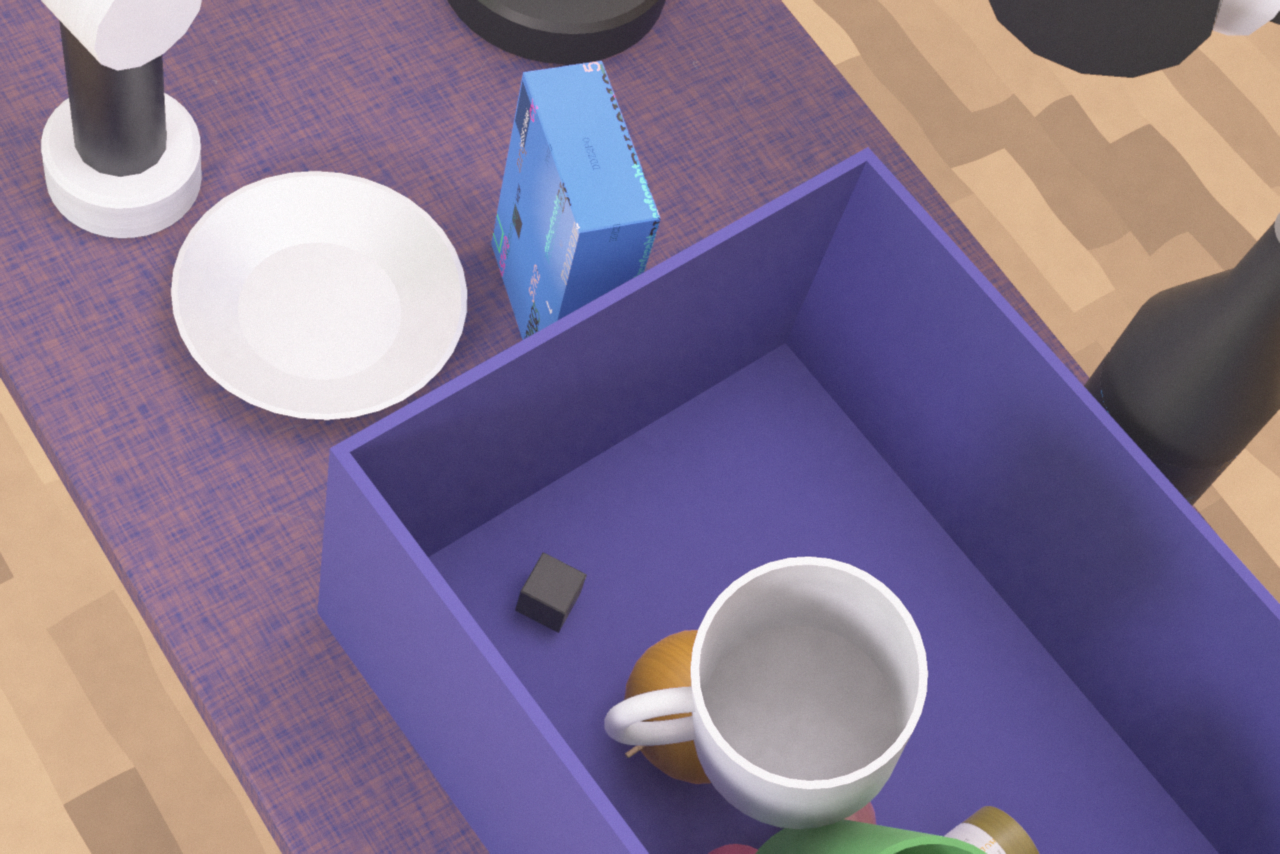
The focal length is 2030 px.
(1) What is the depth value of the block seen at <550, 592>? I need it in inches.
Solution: 38.3
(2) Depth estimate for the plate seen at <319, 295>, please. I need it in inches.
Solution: 41.7
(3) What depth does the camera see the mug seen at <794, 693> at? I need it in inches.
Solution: 34.8
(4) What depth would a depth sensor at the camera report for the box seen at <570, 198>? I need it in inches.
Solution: 36.9
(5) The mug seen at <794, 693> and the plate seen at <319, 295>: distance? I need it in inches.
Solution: 13.6
